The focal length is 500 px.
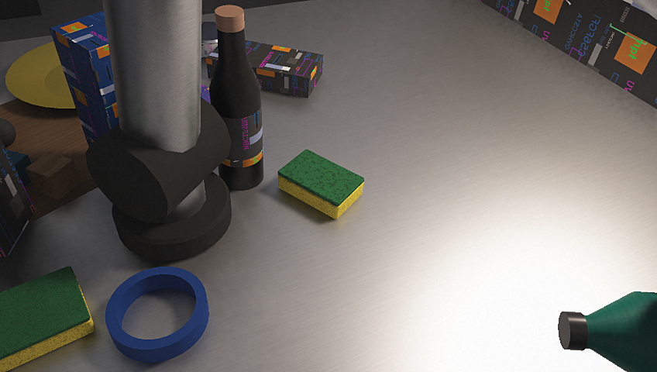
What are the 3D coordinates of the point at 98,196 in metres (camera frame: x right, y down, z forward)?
(-0.293, 0.013, 0.636)

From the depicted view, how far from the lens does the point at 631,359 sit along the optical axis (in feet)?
1.23

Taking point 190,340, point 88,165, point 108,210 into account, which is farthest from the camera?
point 108,210

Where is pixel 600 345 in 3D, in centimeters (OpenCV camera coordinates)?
(20.9, 12.3, 38.5)

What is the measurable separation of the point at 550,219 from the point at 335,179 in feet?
0.94

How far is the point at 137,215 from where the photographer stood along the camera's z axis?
53.7cm

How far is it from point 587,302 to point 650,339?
204mm

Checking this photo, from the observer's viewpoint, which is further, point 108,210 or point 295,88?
point 295,88

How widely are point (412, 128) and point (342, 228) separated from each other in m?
0.25

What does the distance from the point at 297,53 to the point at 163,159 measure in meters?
0.44

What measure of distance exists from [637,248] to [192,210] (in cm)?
54.7

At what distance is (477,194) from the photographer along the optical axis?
2.240 feet

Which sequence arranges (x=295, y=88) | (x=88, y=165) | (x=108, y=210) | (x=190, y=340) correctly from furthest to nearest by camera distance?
(x=295, y=88) > (x=108, y=210) > (x=88, y=165) > (x=190, y=340)

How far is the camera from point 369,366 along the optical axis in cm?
48.8

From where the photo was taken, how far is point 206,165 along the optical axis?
0.54m

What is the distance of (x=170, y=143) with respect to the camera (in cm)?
48.8

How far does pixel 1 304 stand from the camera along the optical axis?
48.4 centimetres

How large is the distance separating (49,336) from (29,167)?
24.1cm

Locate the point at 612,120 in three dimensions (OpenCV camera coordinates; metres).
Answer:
(0.477, -0.110, 0.839)

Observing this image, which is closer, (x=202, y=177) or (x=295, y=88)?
(x=202, y=177)

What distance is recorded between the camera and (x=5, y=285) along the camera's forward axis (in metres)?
0.53

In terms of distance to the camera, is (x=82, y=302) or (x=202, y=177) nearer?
(x=82, y=302)

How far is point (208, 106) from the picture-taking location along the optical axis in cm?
54.4
